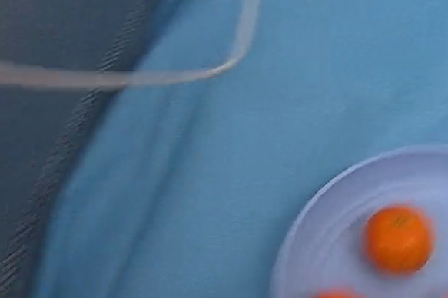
Does the orange @ (396, 234) fit in 2 cm of space side to side? True or false?
false
